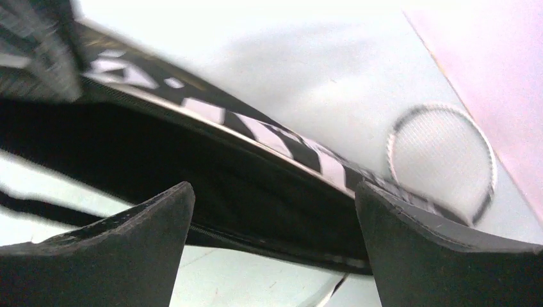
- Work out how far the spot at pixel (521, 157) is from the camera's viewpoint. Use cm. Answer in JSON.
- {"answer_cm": 48.6}
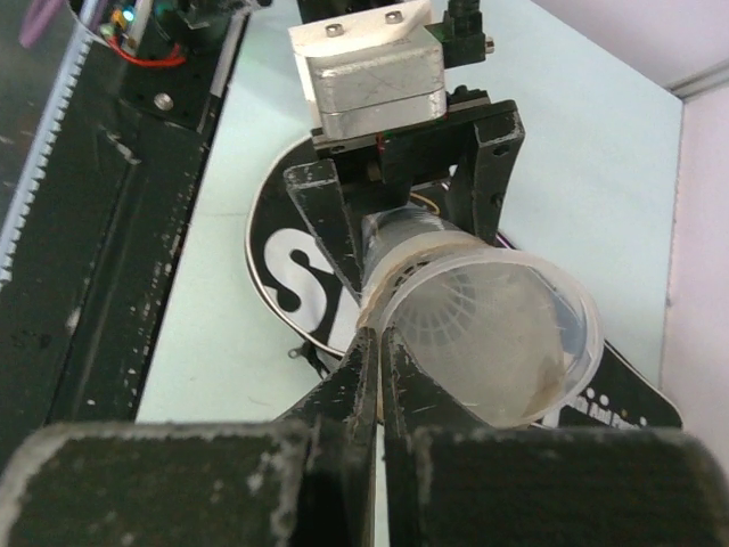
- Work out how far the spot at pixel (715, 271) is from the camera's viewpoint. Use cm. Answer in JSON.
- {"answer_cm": 71.7}
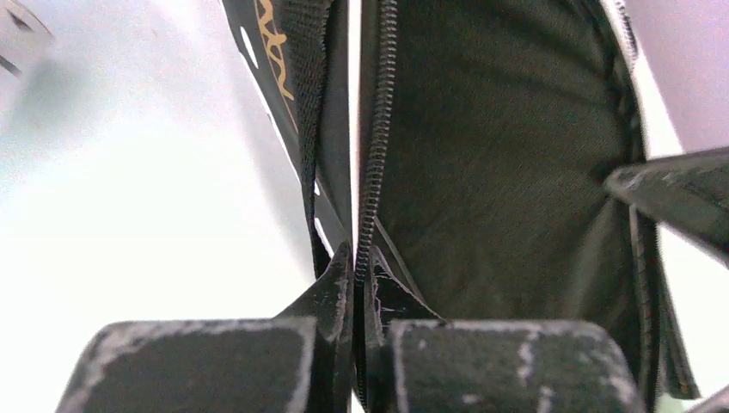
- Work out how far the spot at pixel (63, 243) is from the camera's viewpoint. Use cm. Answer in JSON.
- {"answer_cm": 25.6}
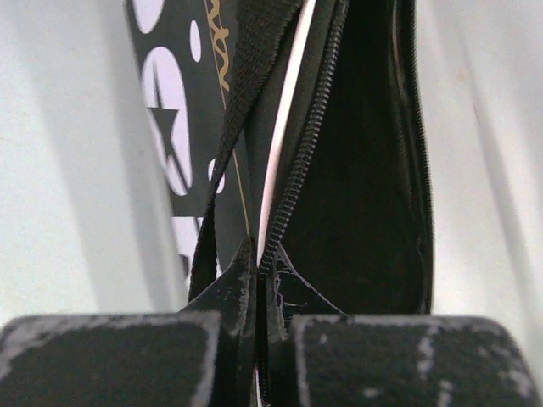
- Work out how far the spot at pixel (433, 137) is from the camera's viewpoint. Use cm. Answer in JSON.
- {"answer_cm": 40.8}
